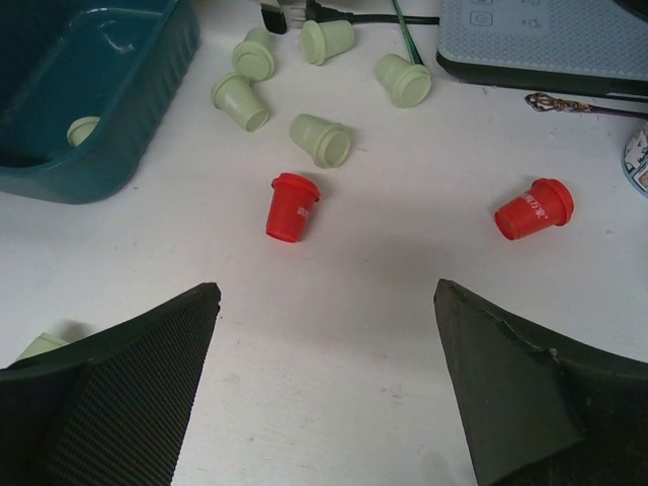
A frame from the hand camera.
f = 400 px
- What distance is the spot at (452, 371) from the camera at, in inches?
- Roughly 5.1 in.
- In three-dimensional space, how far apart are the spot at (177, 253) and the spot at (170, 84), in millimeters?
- Around 155 mm, point to point.
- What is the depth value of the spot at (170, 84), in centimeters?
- Its depth is about 34.0 cm.
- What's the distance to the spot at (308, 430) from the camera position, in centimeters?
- It's about 23.9 cm away.
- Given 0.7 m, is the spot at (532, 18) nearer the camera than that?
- Yep.
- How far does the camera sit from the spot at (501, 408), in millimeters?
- The spot at (501, 408) sits about 93 mm away.
